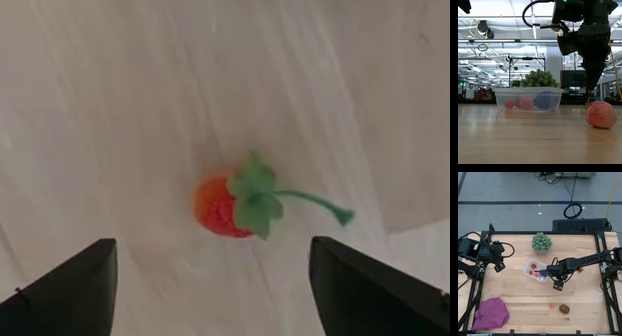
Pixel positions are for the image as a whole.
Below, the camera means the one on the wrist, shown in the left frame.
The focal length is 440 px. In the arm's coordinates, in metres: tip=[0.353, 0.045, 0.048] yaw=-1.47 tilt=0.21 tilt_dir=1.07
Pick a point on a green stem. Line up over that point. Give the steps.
Green stem: at (307, 197)
Going straight down, the gripper lands at: (222, 210)
Offset right in the picture ≈ 0.029 m
Offset up in the picture ≈ 0.001 m
Picture right, in the arm's axes = (cos(yaw), sin(yaw)) = (cos(-1.47), sin(-1.47)) = (0.101, -0.995)
Picture up, in the arm's axes = (-sin(yaw), cos(yaw)) = (0.995, 0.101)
Move = offset right × picture right + offset up × picture up = 0.029 × (0.101, -0.995) + 0.001 × (0.995, 0.101) = (0.004, -0.029) m
Goal = tip + move = (0.353, 0.045) + (0.004, -0.029) = (0.357, 0.016) m
Distance to move = √(0.004² + (-0.029)²) = 0.029 m
Lined up to begin with (within 0.02 m)? 0.029 ≥ 0.02, so no
